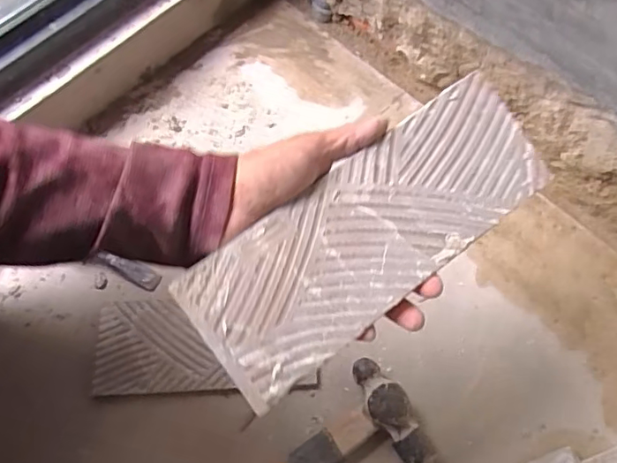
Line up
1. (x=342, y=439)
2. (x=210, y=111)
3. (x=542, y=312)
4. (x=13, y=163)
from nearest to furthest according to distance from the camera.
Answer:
(x=13, y=163), (x=342, y=439), (x=542, y=312), (x=210, y=111)

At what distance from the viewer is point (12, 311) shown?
60.6 centimetres

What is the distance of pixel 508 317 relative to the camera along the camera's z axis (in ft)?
2.01

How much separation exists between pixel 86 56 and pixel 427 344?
492 mm

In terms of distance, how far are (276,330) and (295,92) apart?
0.43 m

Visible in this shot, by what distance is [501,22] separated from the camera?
0.52 meters

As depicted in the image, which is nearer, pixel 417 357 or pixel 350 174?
pixel 350 174

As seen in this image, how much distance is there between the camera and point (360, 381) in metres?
0.56

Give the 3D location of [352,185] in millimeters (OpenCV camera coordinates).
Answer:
(29, -30, 358)

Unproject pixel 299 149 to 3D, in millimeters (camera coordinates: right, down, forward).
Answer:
(-5, -51, 339)

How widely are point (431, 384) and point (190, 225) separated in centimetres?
36.0

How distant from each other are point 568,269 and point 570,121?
168mm

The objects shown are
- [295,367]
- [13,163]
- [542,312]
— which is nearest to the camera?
[13,163]

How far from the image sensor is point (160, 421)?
572 millimetres

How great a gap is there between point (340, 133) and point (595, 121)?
34.8 cm

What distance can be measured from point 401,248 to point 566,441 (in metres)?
0.34

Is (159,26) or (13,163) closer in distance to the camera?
(13,163)

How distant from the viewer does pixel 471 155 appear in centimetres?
37.7

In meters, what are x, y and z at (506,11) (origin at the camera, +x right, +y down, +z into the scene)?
(0.186, -0.207, 0.511)

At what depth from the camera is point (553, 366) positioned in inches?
23.43

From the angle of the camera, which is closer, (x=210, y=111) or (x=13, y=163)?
(x=13, y=163)

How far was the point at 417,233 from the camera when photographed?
36.5 centimetres

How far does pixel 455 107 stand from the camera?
378 millimetres
